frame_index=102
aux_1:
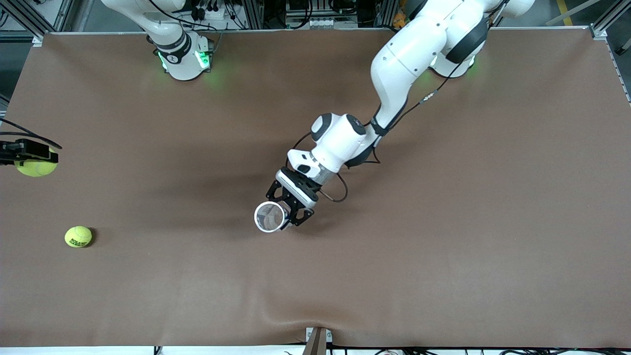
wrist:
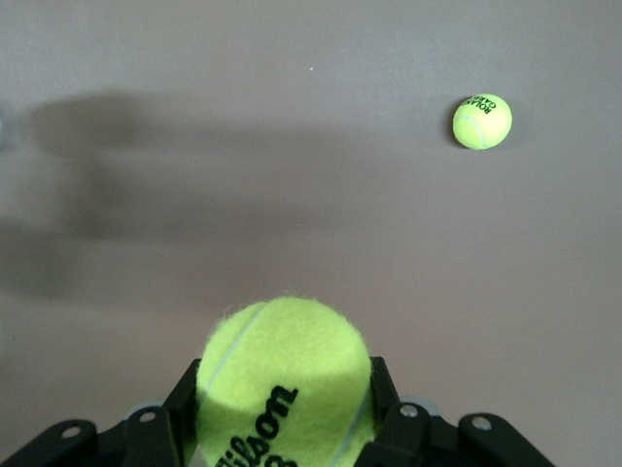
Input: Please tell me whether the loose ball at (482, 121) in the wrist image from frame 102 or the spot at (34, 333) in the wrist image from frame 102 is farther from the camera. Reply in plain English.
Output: The spot at (34, 333) in the wrist image from frame 102 lies farther out.
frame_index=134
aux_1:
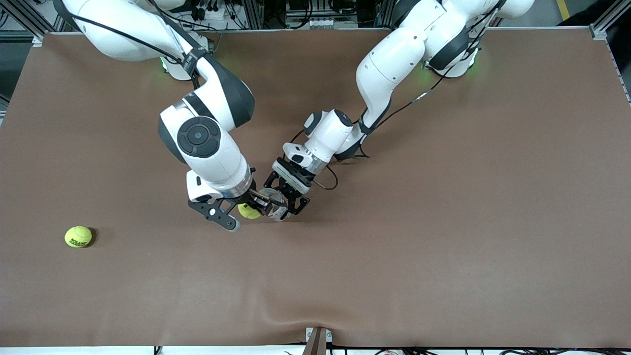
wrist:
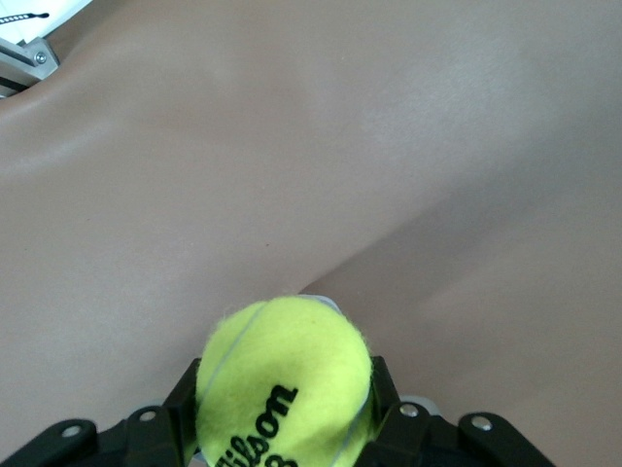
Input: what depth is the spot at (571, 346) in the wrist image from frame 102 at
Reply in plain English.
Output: The camera is 59.4 centimeters from the spot at (571, 346) in the wrist image from frame 102.
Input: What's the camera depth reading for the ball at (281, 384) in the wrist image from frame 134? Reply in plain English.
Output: It's roughly 11.8 centimeters from the lens.
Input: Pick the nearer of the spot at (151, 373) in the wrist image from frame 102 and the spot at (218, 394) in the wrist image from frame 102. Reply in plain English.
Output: The nearer one is the spot at (218, 394) in the wrist image from frame 102.
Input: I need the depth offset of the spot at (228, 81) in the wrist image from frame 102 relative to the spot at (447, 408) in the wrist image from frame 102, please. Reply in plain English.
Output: -14.0 centimeters.
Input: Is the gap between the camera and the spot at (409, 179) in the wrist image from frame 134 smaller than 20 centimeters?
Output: No.
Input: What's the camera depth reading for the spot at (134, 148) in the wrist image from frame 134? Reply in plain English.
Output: Roughly 39.4 centimeters from the viewpoint.
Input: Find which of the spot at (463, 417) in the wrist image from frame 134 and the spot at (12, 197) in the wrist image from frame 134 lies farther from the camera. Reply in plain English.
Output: I think the spot at (12, 197) in the wrist image from frame 134.
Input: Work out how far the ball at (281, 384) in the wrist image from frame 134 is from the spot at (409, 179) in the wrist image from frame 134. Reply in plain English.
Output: About 30.0 centimeters, straight-line.
